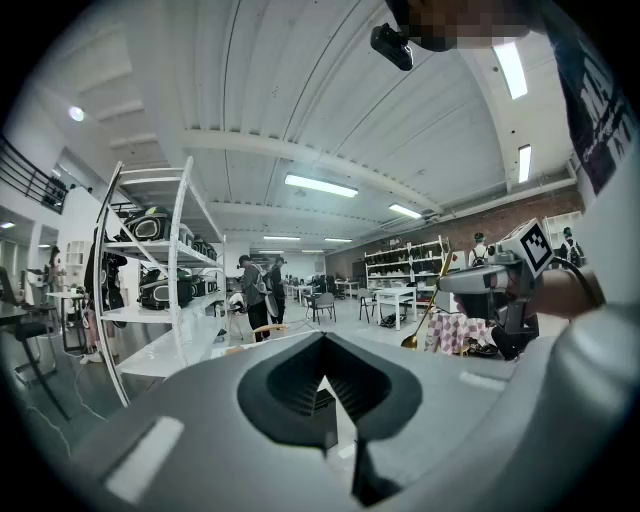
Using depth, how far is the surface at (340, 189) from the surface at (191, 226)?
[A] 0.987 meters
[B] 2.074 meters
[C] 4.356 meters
B
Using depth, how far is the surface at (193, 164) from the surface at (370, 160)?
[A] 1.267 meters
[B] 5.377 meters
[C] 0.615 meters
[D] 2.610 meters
D
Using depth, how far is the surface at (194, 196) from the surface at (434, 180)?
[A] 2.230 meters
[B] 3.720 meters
B
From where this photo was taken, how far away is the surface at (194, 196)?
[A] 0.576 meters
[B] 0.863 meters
B
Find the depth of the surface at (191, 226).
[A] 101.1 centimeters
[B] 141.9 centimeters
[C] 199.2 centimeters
B
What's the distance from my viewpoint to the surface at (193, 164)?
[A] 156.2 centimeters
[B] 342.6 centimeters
A
